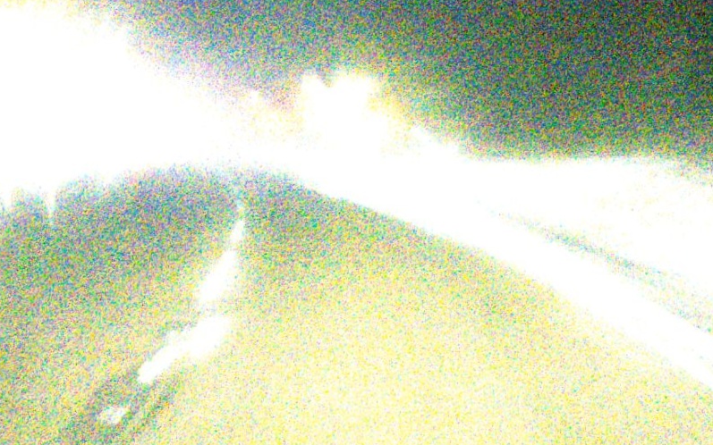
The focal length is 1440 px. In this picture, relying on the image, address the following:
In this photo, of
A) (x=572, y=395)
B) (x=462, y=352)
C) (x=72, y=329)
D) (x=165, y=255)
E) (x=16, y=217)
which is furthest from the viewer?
(x=16, y=217)

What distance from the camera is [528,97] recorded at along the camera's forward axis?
4021 cm

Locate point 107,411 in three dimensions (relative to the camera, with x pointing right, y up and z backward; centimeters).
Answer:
(-136, -98, -806)

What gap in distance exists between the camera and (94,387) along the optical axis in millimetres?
8705

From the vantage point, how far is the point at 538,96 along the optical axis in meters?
38.8

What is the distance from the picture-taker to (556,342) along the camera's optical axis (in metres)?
10.5

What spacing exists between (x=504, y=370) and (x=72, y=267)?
748cm

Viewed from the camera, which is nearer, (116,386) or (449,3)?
(116,386)

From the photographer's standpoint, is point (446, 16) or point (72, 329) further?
point (446, 16)

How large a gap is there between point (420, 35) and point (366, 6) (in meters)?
6.09

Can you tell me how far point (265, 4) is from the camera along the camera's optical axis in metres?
56.9

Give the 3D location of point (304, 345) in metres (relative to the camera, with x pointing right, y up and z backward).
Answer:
(-0.37, -0.84, -10.54)

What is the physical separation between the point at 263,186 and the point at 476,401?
4913 cm

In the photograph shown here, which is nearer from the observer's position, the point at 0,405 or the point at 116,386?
the point at 0,405

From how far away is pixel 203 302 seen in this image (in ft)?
43.8

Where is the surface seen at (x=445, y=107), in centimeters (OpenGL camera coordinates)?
(319, 393, -5153)

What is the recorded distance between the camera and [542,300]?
1330 cm

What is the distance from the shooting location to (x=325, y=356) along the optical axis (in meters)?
9.98

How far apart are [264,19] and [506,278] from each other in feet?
139

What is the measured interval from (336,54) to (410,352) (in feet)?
156

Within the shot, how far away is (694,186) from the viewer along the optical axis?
2255 centimetres

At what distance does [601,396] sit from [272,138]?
4921 cm

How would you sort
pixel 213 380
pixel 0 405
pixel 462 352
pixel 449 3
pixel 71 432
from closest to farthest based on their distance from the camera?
pixel 71 432, pixel 0 405, pixel 213 380, pixel 462 352, pixel 449 3
